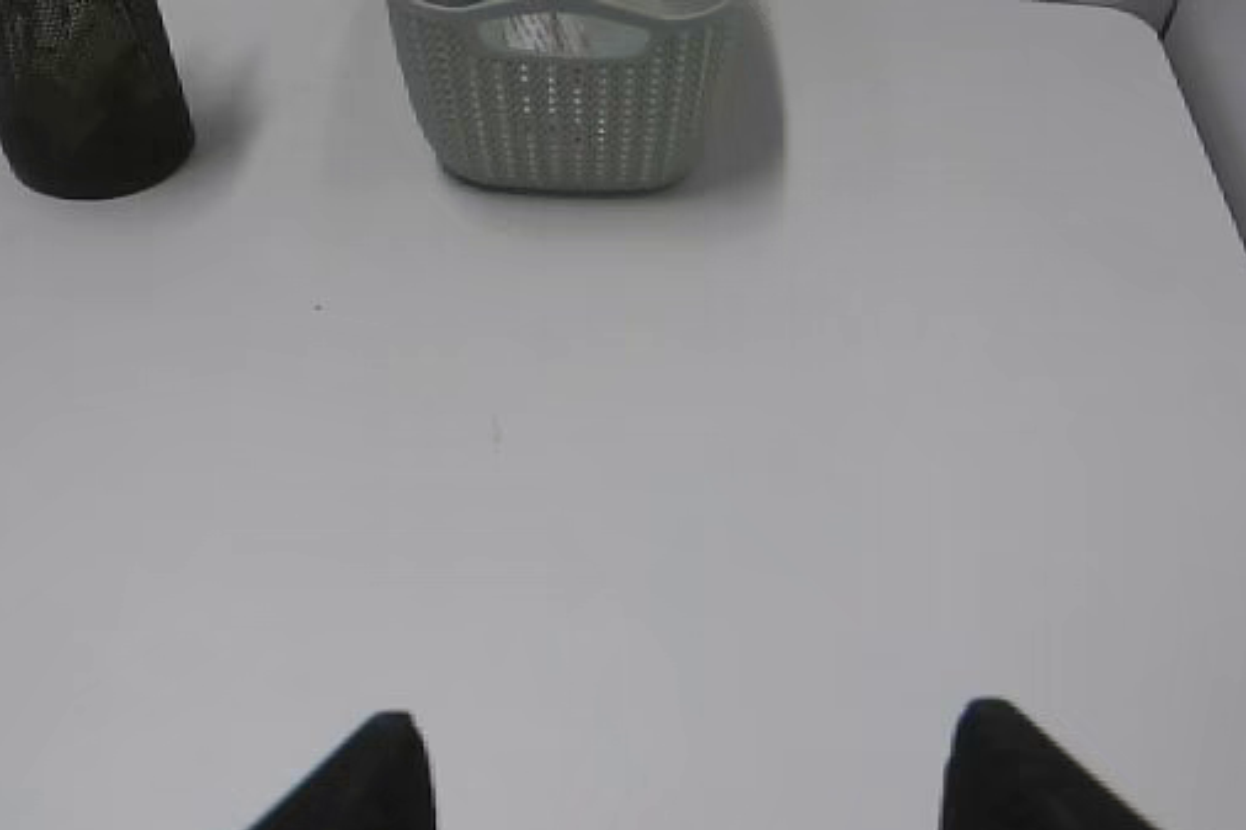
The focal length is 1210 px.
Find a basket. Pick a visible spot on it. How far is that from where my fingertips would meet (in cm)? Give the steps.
Where the fingertips would meet: at (697, 799), depth ≈ 12.1 cm
Basket: at (552, 97), depth ≈ 49.4 cm
Ahead = object depth − fingertip depth = 49.4 − 12.1 = 37.3 cm
Right of the fingertips ≈ -6.3 cm
Down from the fingertips ≈ -20.8 cm
Total distance = √(ahead² + right² + down²) = √(37.3² + (-6.3)² + (-20.8)²) = 43.2 cm
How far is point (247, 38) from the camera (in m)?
0.600
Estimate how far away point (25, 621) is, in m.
0.388
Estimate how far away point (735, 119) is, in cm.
58.6
